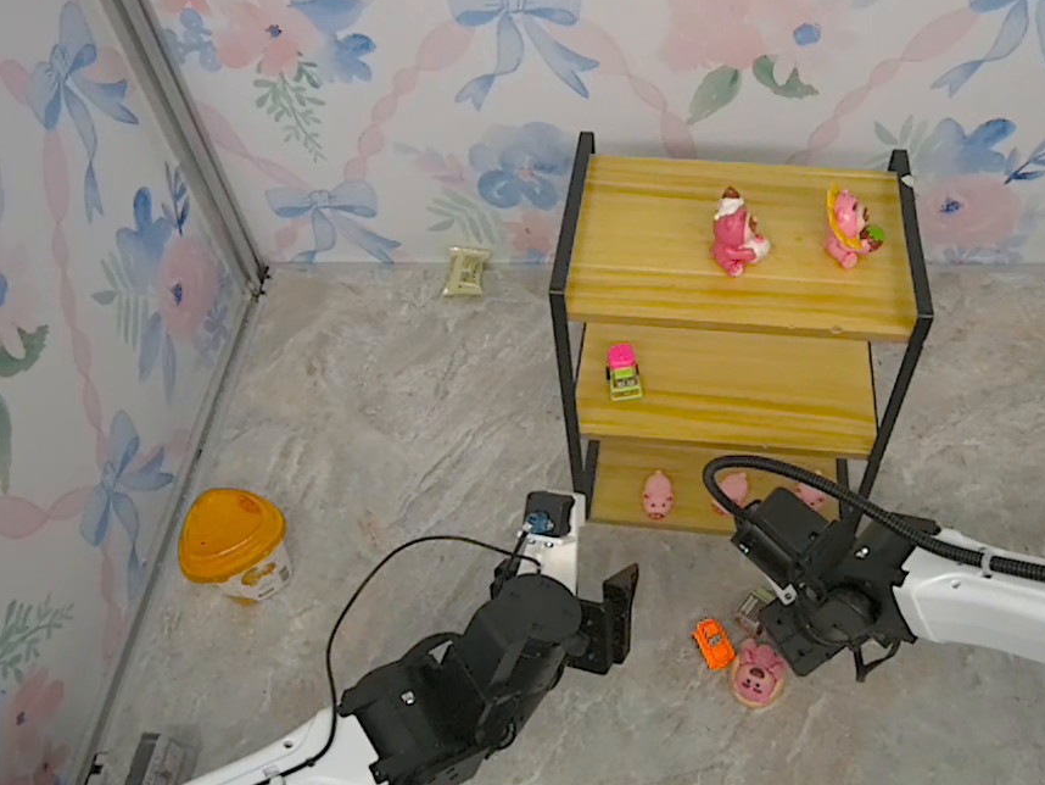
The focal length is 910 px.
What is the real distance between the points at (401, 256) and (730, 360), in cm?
55.9
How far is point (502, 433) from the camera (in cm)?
106.2
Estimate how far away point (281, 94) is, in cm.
105.7
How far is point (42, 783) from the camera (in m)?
0.84
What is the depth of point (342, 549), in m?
0.97
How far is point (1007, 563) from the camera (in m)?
0.57
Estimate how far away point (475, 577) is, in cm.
95.2
